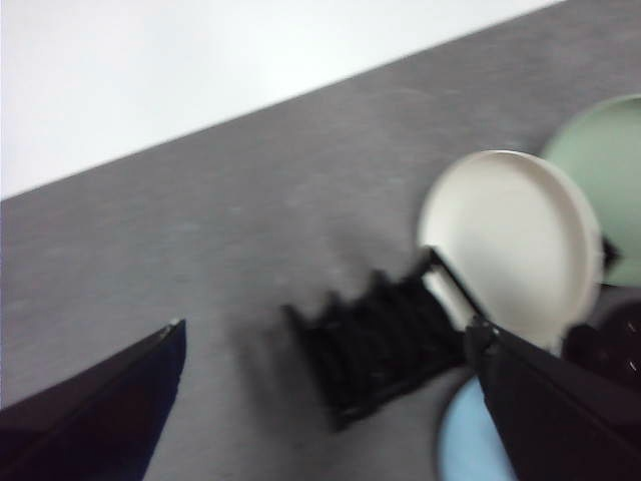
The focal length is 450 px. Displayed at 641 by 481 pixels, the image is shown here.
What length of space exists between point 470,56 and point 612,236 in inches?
17.74

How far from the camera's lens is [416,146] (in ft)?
2.291

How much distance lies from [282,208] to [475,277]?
288 mm

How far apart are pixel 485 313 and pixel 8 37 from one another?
2.127ft

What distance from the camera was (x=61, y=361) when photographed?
55.1 centimetres

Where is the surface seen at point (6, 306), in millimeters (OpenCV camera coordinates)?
(-428, 87, 608)

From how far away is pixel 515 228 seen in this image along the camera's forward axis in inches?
18.12

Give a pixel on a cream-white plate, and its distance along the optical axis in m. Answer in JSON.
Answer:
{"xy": [516, 245], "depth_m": 0.462}

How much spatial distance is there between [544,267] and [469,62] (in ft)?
1.649

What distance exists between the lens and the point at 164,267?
0.616 meters

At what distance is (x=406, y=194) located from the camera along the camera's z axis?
0.646 metres

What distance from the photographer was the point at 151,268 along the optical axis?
0.618 meters

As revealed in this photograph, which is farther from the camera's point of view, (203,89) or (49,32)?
(203,89)

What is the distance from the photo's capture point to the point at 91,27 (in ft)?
1.931

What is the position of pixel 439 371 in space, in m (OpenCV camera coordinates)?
(0.118, 0.139, 0.486)

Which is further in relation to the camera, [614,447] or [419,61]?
[419,61]

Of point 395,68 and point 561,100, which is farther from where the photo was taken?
point 395,68

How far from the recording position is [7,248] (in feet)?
2.191
